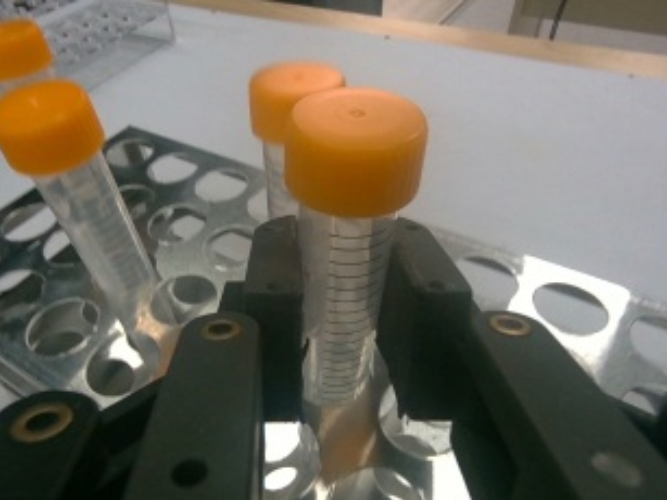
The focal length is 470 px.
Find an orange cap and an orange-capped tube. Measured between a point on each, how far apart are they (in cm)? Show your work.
Orange cap: pixel (283, 81), depth ≈ 9.8 cm
Orange-capped tube: pixel (44, 122), depth ≈ 9.3 cm
Difference across the image ≈ 4.8 cm
Depth difference = 9.8 - 9.3 = 0.5 cm
Straight-line distance = √(difference across the image² + depth difference²) = √(4.8² + 0.5²) = 4.8 cm
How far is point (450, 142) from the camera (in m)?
0.310
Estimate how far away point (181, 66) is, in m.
0.413
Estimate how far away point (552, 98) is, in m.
0.342
